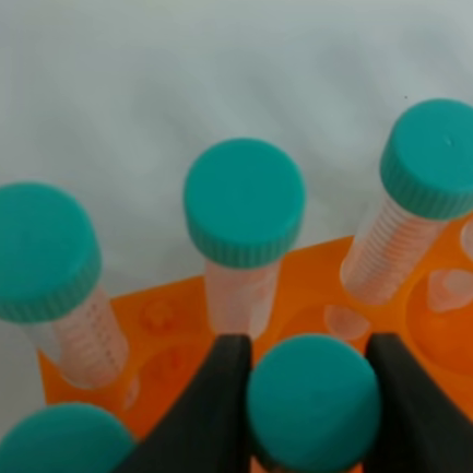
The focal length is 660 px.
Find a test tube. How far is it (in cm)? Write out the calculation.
Pixel: (312, 403)
Edge pixels: (246, 406), (380, 406)
Size in the image = 380 - 246 = 134 px
True size ~ 1.9 cm
Depth = focal length * true size / size in the image = 660 * 1.9 / 134 = 9.4 cm
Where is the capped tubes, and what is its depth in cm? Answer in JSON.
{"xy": [241, 201], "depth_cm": 10.8}
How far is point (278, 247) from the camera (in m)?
0.110
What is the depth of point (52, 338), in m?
0.111
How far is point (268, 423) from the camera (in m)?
0.093
